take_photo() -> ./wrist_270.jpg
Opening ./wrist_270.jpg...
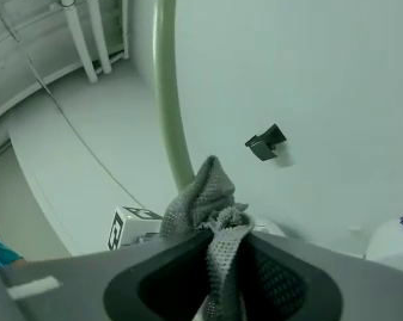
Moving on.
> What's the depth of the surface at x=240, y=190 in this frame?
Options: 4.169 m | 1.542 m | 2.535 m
1.542 m
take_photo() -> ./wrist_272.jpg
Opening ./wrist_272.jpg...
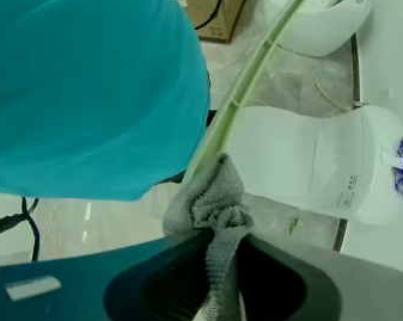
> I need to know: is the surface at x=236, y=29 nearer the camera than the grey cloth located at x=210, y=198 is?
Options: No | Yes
No
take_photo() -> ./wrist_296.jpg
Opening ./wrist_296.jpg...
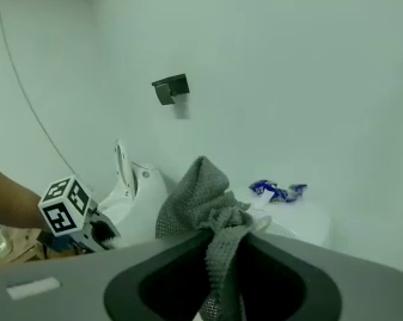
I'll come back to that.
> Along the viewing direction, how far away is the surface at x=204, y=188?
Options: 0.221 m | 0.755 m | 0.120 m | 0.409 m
0.120 m
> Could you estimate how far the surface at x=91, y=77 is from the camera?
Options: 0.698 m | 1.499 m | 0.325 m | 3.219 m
1.499 m
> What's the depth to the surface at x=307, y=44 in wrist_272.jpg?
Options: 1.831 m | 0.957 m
0.957 m
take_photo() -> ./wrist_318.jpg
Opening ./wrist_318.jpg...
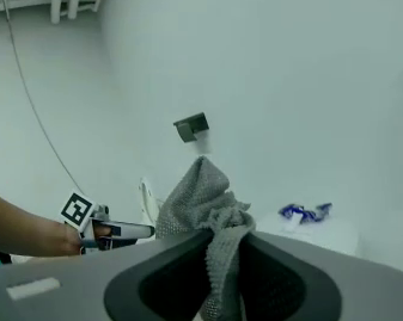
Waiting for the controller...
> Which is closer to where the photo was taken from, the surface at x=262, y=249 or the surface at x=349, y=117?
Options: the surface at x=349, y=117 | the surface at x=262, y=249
the surface at x=262, y=249
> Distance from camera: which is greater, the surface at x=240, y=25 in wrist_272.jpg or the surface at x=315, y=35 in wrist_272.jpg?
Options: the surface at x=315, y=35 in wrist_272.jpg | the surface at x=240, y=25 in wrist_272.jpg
the surface at x=240, y=25 in wrist_272.jpg
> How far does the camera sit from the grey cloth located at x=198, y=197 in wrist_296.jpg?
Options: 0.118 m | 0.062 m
0.118 m
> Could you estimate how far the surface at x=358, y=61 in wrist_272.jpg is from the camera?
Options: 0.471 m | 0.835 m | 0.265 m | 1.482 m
0.835 m
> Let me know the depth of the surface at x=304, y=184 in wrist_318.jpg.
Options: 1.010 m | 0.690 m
0.690 m
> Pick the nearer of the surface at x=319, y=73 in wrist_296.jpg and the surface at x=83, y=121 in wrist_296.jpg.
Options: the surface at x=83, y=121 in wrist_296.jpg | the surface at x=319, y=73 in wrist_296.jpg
the surface at x=319, y=73 in wrist_296.jpg
